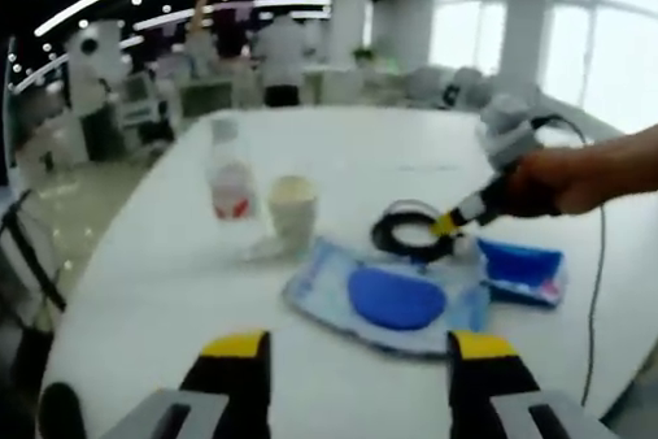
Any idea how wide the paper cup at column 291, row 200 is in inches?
About 2.1 inches.
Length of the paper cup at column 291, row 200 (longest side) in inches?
About 3.7 inches.
